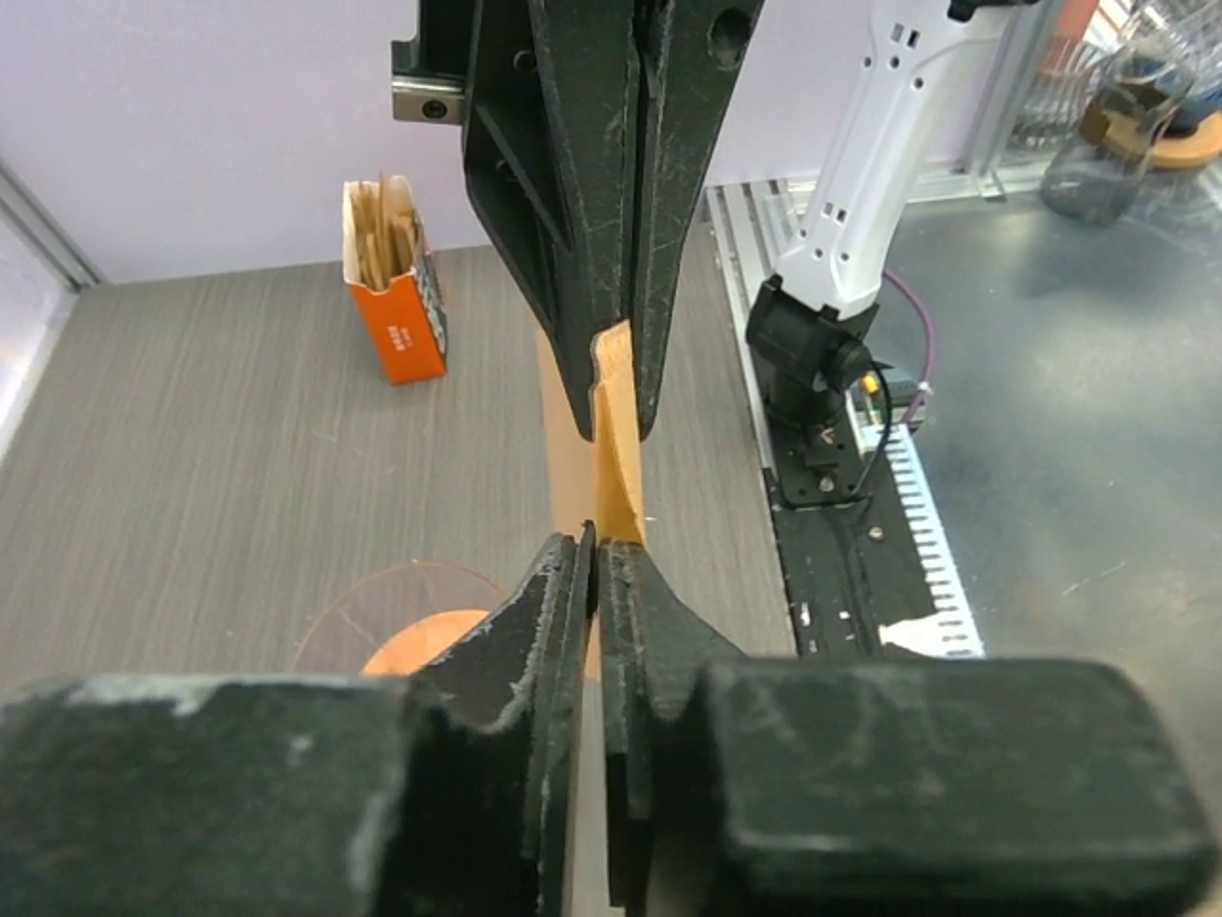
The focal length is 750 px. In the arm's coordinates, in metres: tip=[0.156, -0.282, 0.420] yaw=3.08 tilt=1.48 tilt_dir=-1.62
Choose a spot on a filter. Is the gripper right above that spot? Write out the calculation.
Filter: pixel (615, 459)
Going straight down, the gripper lands at: (595, 554)
Gap right in the picture: about 0.006 m
Gap up in the picture: about 0.007 m
Picture right, in the arm's axes = (cos(yaw), sin(yaw)) = (cos(3.08), sin(3.08)) = (-0.998, 0.062)
Picture up, in the arm's axes = (-sin(yaw), cos(yaw)) = (-0.062, -0.998)
Move = gap right * picture right + gap up * picture up = 0.006 * (-0.998, 0.062) + 0.007 * (-0.062, -0.998) = (-0.006, -0.007) m
New position = tip + move = (0.156, -0.282) + (-0.006, -0.007) = (0.150, -0.289) m
Length of the move = sqrt((-0.006)^2 + (-0.007)^2) = 0.009 m
Lined up (within 0.02 m)? 0.009 < 0.02, so yes
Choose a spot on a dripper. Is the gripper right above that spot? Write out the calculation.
Dripper: pixel (411, 640)
Going straight down, the gripper lands at: (595, 554)
Gap right in the picture: about -0.134 m
Gap up in the picture: about 0.084 m (measured parallel to the ground, though from here the point appears below the landing spot)
Picture right, in the arm's axes = (cos(yaw), sin(yaw)) = (cos(3.08), sin(3.08)) = (-0.998, 0.062)
Picture up, in the arm's axes = (-sin(yaw), cos(yaw)) = (-0.062, -0.998)
Move = gap right * picture right + gap up * picture up = -0.134 * (-0.998, 0.062) + 0.084 * (-0.062, -0.998) = (0.129, -0.092) m
New position = tip + move = (0.156, -0.282) + (0.129, -0.092) = (0.285, -0.374) m
Length of the move = sqrt(0.129^2 + (-0.092)^2) = 0.158 m
Lined up (within 0.02 m)? 0.158 >= 0.02, so no
